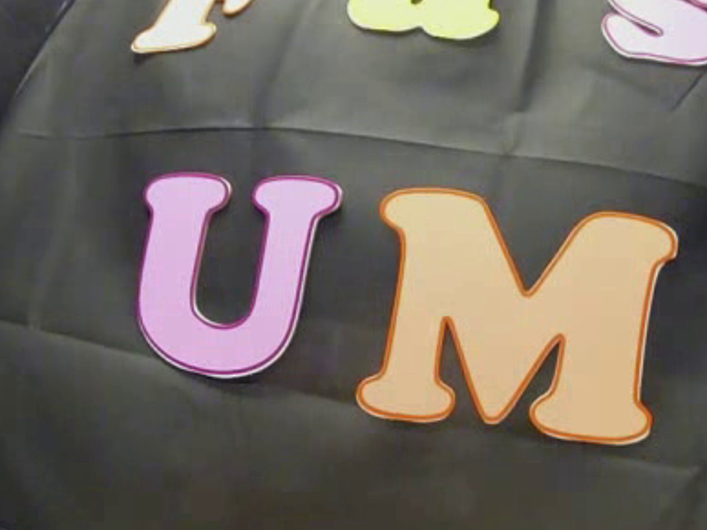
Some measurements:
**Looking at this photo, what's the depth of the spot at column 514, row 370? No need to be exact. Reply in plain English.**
The distance between the camera and the spot at column 514, row 370 comes out to 69 centimeters.

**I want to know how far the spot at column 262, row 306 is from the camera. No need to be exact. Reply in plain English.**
In this image, the depth of the spot at column 262, row 306 is roughly 79 centimeters.

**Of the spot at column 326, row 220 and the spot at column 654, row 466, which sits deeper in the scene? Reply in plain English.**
Measured from the camera, the farther of the spot at column 326, row 220 and the spot at column 654, row 466 is the spot at column 326, row 220.

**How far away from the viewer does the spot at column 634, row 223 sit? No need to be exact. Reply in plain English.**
The range from the camera to the spot at column 634, row 223 is 71 centimeters.

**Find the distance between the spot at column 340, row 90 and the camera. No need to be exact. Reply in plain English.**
Seen from the camera, the spot at column 340, row 90 lies at a depth of 89 centimeters.

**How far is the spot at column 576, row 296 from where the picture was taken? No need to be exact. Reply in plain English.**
The spot at column 576, row 296 lies at roughly 70 centimeters from the camera.

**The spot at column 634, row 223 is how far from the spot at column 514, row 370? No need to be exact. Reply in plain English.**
A straight line from the spot at column 514, row 370 to the spot at column 634, row 223 would be 27 centimeters long.

